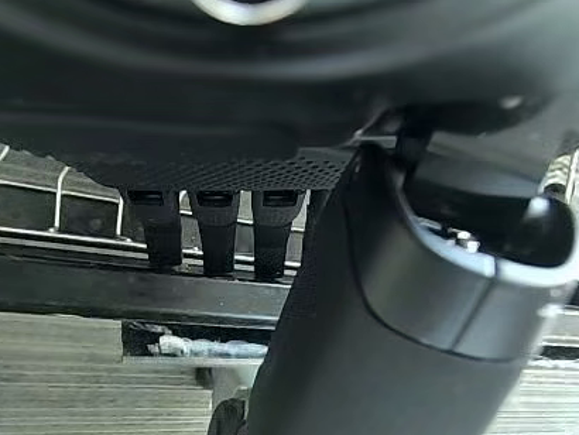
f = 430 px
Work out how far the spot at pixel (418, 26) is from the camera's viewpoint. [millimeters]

48 millimetres

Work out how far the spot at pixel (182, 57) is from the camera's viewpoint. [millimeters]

50 millimetres

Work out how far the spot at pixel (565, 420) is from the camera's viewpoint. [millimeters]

1111 millimetres

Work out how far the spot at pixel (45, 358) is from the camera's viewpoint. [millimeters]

647 millimetres

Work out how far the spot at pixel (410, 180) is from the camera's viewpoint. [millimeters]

56 millimetres

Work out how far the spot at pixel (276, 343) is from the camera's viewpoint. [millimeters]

69 millimetres

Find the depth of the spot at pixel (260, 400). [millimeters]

71 millimetres

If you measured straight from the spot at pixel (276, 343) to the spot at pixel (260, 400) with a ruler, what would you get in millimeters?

12 millimetres

